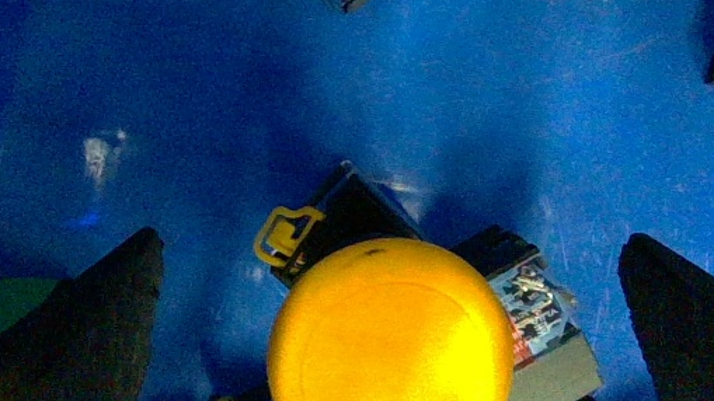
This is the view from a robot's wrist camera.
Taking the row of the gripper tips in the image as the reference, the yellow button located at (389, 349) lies below it.
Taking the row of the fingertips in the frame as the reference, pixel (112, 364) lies below it.
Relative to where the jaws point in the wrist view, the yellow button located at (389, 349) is 0.1 centimeters down.
